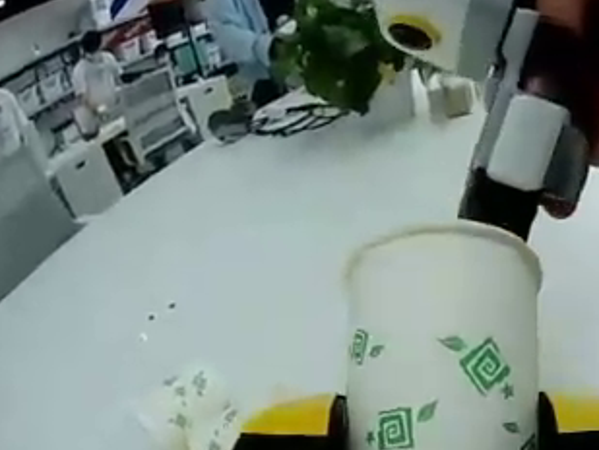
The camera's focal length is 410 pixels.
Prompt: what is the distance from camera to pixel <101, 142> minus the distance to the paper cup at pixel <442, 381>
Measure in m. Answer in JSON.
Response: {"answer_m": 2.556}

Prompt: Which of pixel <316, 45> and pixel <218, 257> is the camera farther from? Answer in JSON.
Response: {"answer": "pixel <316, 45>"}

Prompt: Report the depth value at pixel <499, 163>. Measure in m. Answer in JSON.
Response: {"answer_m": 0.130}

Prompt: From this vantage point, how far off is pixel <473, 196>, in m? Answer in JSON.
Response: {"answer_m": 0.143}

